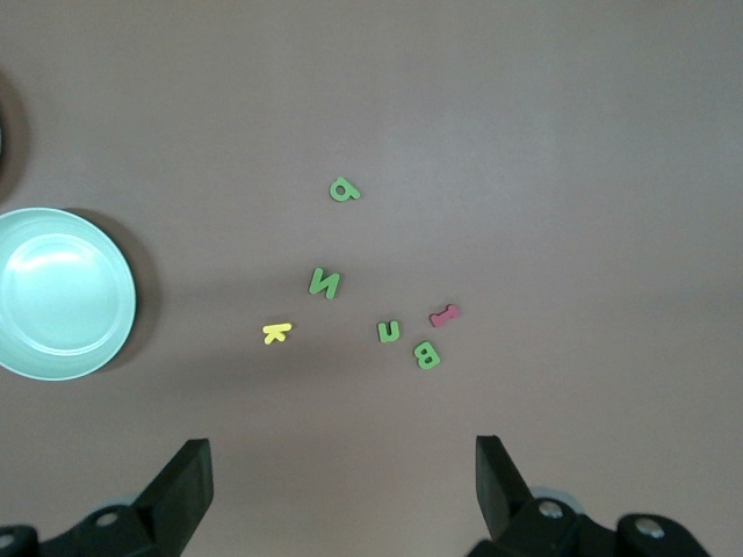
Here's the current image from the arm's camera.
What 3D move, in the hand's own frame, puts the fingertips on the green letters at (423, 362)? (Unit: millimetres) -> 74 right, 83 down, 371 forward
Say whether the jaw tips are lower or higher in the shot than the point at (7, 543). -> higher
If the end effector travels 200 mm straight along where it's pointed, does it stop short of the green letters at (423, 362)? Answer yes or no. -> yes
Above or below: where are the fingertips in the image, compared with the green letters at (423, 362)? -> below
